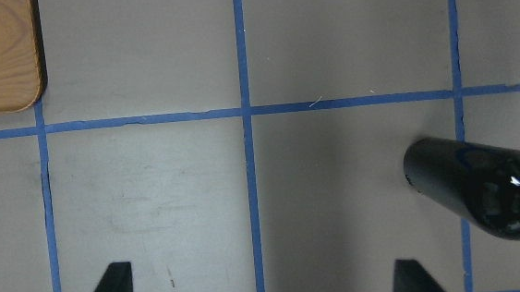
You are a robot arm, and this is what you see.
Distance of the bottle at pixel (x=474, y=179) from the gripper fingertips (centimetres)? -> 26.3cm
